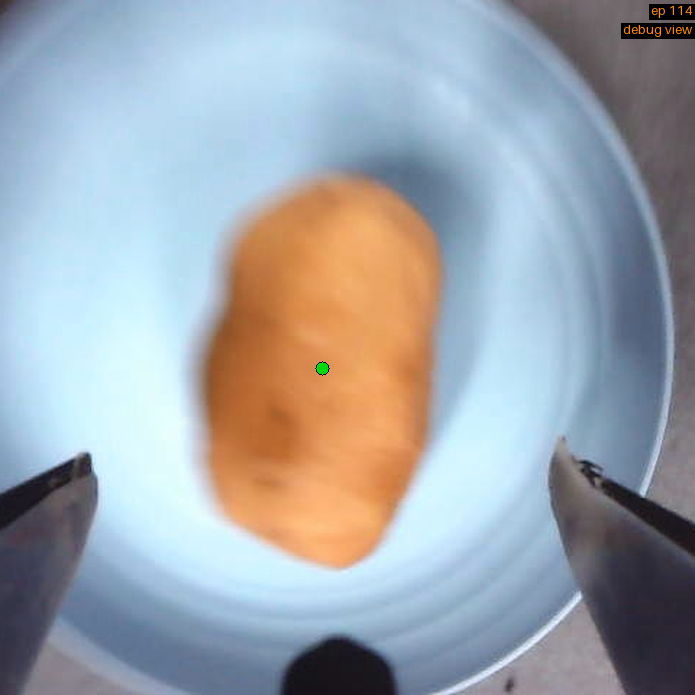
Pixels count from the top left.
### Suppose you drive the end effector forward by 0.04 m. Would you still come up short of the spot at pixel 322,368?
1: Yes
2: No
2: No

